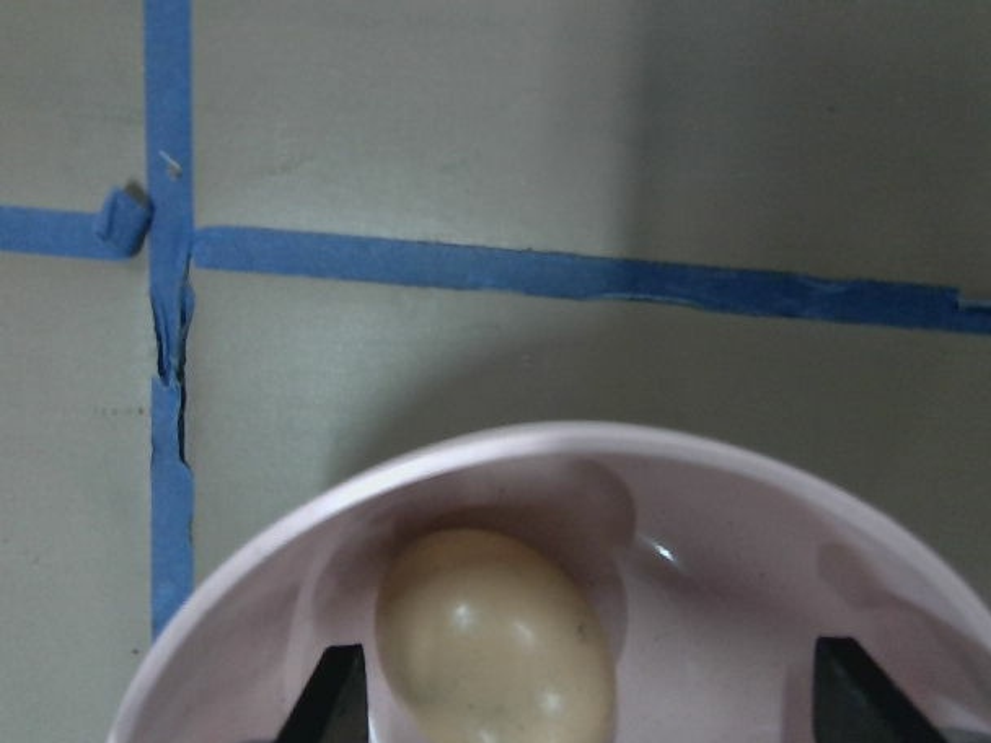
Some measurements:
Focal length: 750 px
- Need the left-right offset of the egg wrt the fingertips.
- left 1.9 centimeters
- Looking at this photo, what's the depth of the egg?
- 15.2 centimeters
